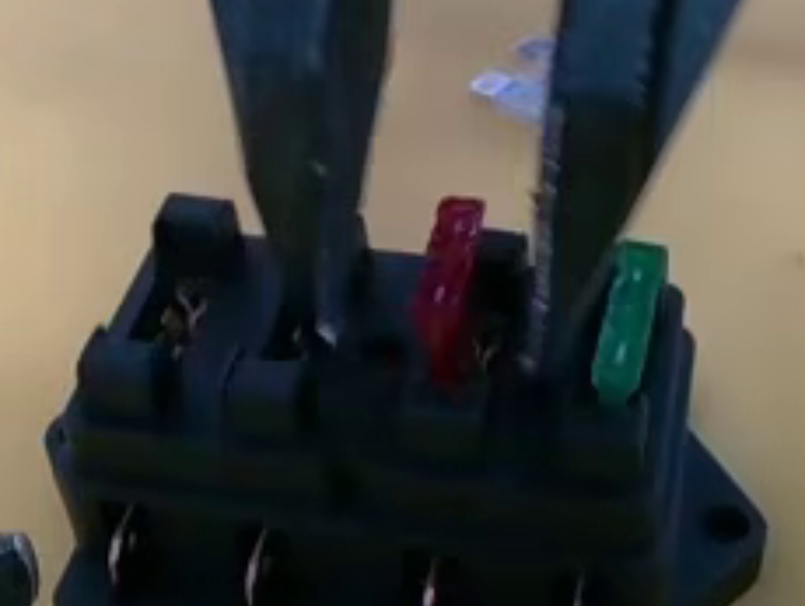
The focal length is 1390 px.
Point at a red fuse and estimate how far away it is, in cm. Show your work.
Pixel: (456, 281)
Endpoints: (434, 376), (459, 199)
Size in the image = √((459 − 434)² + (376 − 199)²) = 179 px
Actual size ≈ 1.8 cm
Distance from the camera = focal length × actual size ÷ size in the image = 1390 × 1.8 ÷ 179 = 14.0 cm
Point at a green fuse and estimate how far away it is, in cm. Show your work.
Pixel: (631, 317)
Endpoints: (611, 405), (645, 244)
Size in the image = √((645 − 611)² + (405 − 244)²) = 165 px
Actual size ≈ 1.6 cm
Distance from the camera = focal length × actual size ÷ size in the image = 1390 × 1.6 ÷ 165 = 13.5 cm
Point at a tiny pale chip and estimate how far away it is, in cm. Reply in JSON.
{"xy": [498, 82], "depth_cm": 21.2}
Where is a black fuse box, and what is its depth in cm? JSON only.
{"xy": [376, 555], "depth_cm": 14.7}
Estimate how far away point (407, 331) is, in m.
0.142
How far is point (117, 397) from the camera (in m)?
0.144
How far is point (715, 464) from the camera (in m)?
0.160
